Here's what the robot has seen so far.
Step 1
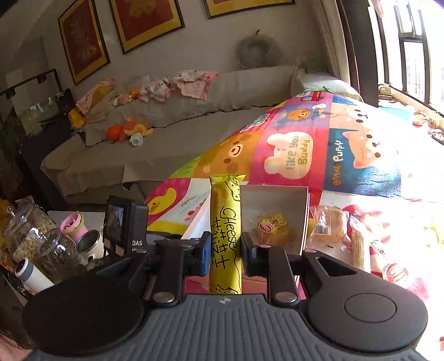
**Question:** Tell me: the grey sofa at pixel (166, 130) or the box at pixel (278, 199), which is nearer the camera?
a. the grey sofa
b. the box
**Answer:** b.

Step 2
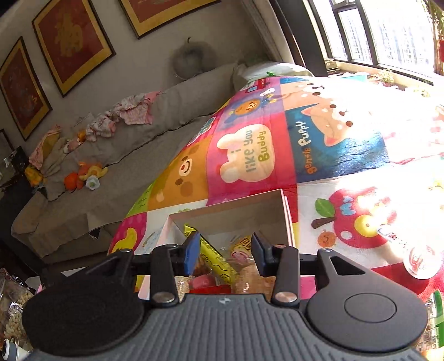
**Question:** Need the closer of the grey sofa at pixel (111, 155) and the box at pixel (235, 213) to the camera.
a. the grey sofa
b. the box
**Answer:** b.

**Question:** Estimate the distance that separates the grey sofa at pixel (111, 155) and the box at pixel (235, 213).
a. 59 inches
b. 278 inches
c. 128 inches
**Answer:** a.

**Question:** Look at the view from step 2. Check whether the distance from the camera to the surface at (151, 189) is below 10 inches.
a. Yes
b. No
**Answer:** b.

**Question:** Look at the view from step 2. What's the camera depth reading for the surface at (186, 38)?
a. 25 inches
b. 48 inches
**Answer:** b.

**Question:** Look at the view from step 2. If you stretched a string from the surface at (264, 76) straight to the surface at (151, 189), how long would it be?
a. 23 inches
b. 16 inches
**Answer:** a.

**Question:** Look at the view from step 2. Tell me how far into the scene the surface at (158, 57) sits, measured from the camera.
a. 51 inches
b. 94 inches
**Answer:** a.

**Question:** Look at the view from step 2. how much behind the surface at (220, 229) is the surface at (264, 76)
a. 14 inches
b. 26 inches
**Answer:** a.

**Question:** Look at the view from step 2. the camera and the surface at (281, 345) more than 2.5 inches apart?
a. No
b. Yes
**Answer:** a.

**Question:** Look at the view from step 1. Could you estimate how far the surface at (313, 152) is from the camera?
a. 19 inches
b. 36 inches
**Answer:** a.

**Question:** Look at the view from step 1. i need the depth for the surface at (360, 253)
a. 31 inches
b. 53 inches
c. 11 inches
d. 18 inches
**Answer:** c.

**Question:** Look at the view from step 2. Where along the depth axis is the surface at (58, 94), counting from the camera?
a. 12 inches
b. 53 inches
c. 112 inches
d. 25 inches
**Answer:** b.

